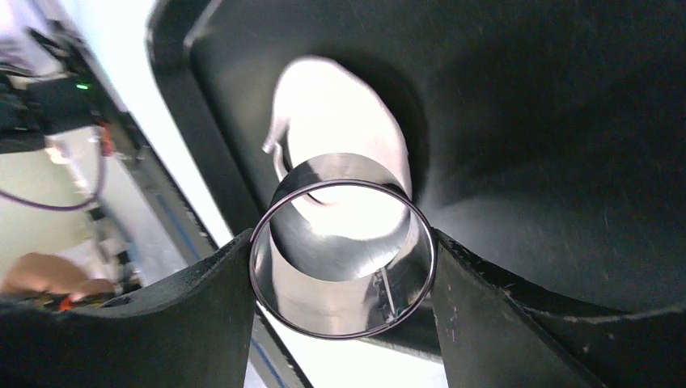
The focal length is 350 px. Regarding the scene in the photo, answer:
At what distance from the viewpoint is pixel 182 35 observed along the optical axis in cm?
24.0

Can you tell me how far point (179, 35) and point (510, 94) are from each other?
0.223 meters

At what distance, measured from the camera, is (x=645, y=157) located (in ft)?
0.346

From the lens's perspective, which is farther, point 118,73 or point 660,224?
point 118,73

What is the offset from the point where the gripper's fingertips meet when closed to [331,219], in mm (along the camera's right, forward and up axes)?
(-7, 24, 5)

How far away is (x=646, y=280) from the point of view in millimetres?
119

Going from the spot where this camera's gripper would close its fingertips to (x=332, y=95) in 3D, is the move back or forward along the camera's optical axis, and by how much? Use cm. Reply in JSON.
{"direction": "forward", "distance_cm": 2.3}

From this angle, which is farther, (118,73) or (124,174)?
(124,174)

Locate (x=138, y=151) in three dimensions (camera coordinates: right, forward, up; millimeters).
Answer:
(-259, 433, 55)

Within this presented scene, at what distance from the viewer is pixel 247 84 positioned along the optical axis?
0.227 metres

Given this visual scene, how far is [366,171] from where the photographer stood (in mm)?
124

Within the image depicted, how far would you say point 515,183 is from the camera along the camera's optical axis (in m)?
0.136

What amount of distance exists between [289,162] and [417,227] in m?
0.116

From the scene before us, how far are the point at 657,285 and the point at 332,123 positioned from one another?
0.147 metres

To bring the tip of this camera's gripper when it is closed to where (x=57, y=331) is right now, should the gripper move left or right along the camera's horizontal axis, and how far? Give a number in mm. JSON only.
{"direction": "left", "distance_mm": 38}

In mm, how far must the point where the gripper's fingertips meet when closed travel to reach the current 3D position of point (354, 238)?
22

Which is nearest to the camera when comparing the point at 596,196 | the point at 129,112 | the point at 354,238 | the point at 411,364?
the point at 596,196

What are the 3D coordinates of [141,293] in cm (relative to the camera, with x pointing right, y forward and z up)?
(-4.8, 8.0, -2.3)

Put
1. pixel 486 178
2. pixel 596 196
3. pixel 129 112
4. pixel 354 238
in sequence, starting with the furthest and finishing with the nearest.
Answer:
1. pixel 129 112
2. pixel 354 238
3. pixel 486 178
4. pixel 596 196

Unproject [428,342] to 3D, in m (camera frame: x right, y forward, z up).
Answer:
(0.044, 0.185, -0.078)

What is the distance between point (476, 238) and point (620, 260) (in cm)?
5.3

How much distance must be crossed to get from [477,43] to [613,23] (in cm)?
3.9

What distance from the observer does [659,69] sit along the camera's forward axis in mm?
95

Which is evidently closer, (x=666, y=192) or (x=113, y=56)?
(x=666, y=192)

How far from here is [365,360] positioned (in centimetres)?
27.6

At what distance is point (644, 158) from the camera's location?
0.106m

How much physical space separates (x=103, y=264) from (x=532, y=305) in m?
1.129
